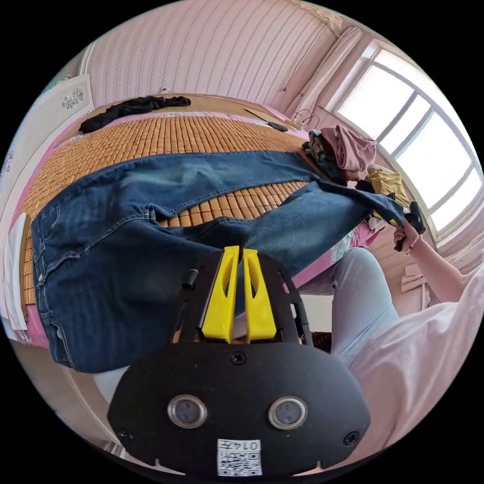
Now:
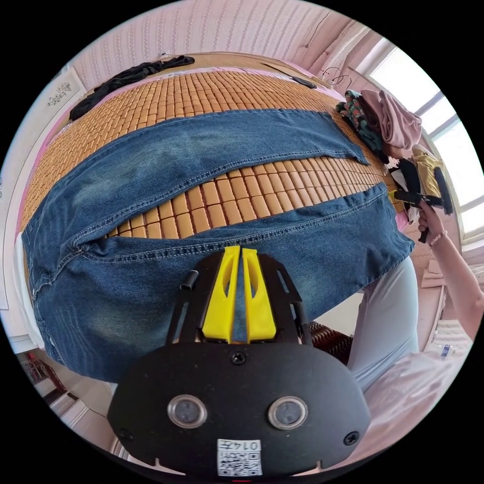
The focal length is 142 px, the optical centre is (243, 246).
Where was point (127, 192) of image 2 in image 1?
[144, 196]
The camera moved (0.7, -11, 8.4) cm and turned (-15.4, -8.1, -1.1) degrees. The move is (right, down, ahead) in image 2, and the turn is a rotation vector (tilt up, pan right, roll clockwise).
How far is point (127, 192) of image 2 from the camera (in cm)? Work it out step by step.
Same point in image 1: (144, 196)
Lens distortion: too large to triangulate
Depth ~ 19.5 cm
